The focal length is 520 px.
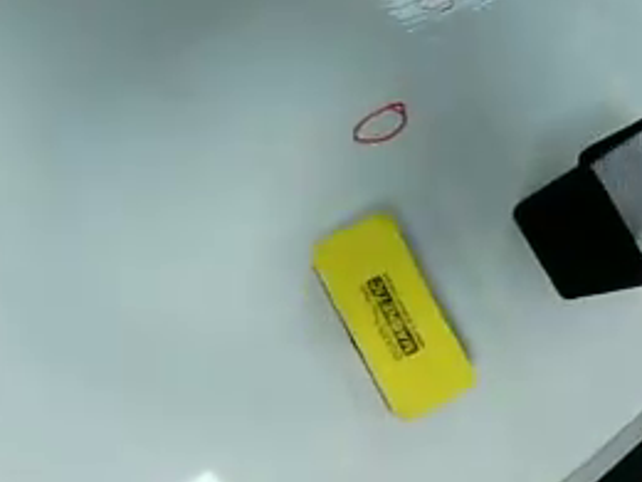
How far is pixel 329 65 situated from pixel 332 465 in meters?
0.252

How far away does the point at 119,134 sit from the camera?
1.056 feet

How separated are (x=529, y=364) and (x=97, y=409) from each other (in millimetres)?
268

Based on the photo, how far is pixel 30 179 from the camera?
12.37 inches

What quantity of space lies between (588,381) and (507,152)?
0.162 m

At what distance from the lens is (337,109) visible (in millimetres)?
329

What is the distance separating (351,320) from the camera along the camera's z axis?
0.276 metres

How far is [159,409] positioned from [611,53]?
0.415 metres

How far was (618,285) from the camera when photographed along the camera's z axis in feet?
0.805

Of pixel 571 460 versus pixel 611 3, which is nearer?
pixel 571 460

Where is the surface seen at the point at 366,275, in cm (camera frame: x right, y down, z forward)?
(2.5, 1.9, 28.0)

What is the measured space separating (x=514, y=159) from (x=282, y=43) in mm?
175

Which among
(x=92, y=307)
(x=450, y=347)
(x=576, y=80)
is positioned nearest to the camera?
(x=450, y=347)

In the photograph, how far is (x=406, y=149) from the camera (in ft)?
1.066

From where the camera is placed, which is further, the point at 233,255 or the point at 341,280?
the point at 233,255

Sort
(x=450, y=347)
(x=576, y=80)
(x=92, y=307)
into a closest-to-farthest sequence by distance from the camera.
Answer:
(x=450, y=347), (x=92, y=307), (x=576, y=80)

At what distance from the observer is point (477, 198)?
12.58 inches

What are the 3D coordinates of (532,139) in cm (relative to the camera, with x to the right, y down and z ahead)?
(14.0, -7.3, 33.1)

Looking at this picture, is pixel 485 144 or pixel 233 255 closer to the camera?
pixel 233 255

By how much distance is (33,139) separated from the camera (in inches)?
12.62

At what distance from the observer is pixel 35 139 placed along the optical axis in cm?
32.0

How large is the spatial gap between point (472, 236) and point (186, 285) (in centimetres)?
17.6

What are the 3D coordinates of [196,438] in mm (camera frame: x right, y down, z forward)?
(-76, 111, 282)
